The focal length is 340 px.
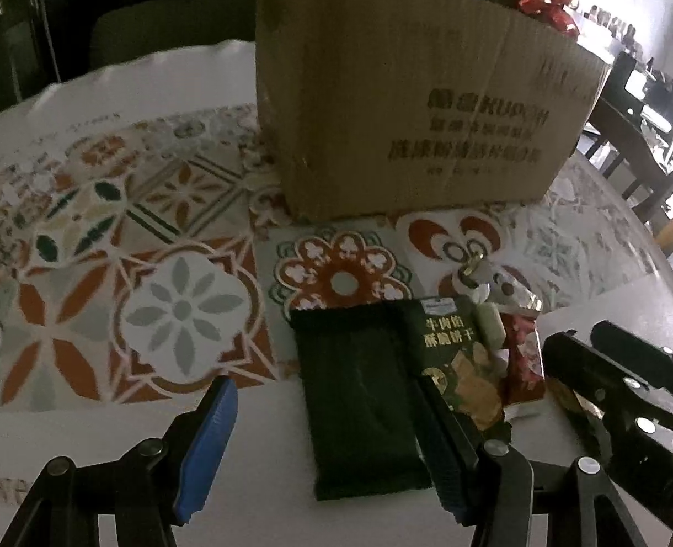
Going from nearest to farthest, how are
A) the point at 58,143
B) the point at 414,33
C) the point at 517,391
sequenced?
the point at 414,33
the point at 517,391
the point at 58,143

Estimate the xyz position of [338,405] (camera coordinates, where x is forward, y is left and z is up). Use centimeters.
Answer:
(14.1, -0.1, -5.8)

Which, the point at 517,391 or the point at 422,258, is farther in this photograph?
the point at 422,258

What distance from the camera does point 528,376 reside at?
14.8 cm

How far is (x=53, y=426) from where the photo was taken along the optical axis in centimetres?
11.6

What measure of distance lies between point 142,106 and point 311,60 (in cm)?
30.1

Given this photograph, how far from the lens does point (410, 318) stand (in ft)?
0.546

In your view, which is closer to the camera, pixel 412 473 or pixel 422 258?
pixel 412 473

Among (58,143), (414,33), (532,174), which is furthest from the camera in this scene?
(58,143)

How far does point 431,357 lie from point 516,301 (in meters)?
0.077

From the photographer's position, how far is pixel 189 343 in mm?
158

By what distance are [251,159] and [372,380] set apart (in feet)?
0.635

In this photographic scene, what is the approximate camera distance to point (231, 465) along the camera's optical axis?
0.125m

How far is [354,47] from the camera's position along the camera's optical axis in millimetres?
125

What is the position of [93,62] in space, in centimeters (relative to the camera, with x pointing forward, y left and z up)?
(40.7, 43.1, 39.5)

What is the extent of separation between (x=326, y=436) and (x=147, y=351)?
10.0 cm

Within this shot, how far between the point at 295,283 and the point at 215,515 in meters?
0.127

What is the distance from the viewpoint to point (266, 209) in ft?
0.726

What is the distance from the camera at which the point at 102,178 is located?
0.756 ft

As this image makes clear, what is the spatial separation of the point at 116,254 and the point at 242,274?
0.293 feet

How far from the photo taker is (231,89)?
13.50 inches

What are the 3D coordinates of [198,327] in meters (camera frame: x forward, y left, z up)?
(0.164, 0.071, -0.027)
